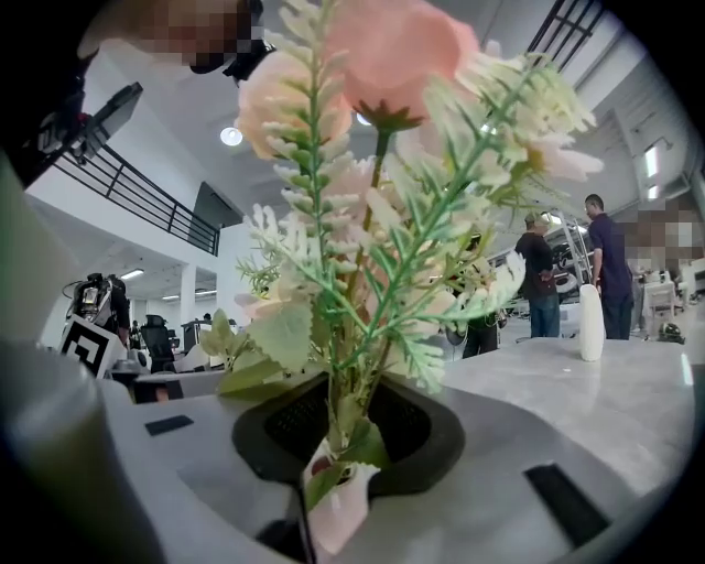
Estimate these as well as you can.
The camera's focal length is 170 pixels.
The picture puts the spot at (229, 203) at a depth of 14.4 feet.
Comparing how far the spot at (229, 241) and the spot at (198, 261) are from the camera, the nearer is the spot at (198, 261).
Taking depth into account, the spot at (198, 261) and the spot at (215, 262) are 1.7 feet apart.
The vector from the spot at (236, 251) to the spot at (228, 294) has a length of 3.6 feet.
